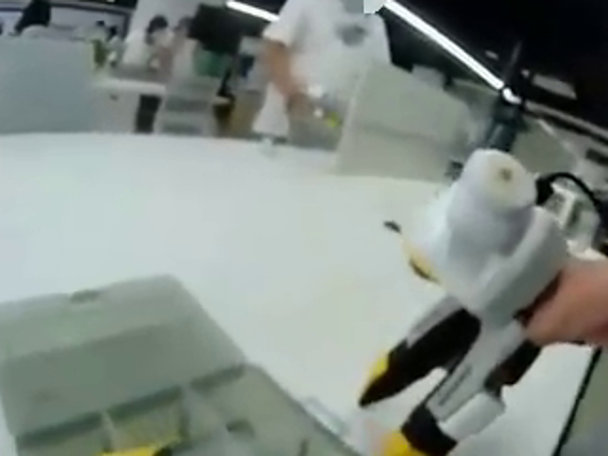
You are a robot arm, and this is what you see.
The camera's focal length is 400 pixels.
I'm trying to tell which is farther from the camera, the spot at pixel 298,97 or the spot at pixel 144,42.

the spot at pixel 144,42

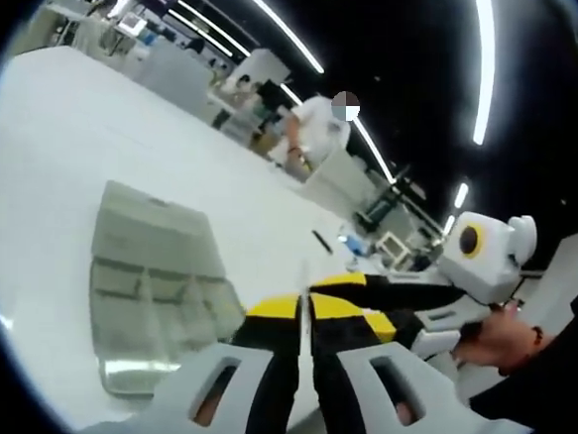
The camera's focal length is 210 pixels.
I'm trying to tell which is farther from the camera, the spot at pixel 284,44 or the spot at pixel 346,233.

the spot at pixel 284,44

